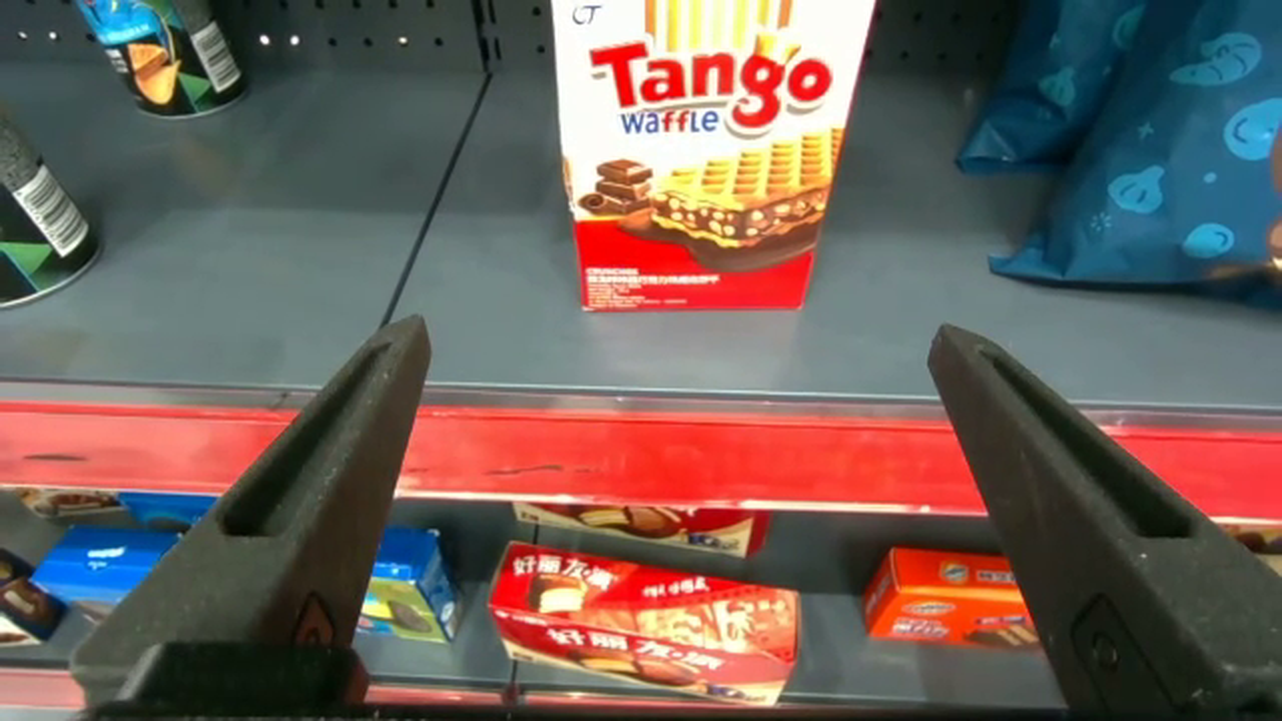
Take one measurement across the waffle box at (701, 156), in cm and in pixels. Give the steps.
Physical span ≈ 9.9 cm
Edge pixels: (561, 156), (838, 156)
Apparent span = 838 − 561 = 277 px
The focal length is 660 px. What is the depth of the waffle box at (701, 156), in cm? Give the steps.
Depth = focal length × physical span / apparent span = 660 × 9.9 / 277 = 23.6 cm
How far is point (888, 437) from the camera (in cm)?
24.6
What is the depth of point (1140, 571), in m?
0.071
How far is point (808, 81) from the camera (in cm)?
21.5
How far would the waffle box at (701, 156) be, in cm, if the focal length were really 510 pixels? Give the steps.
Depth = focal length × physical span / apparent span = 510 × 9.9 / 277 = 18.2 cm
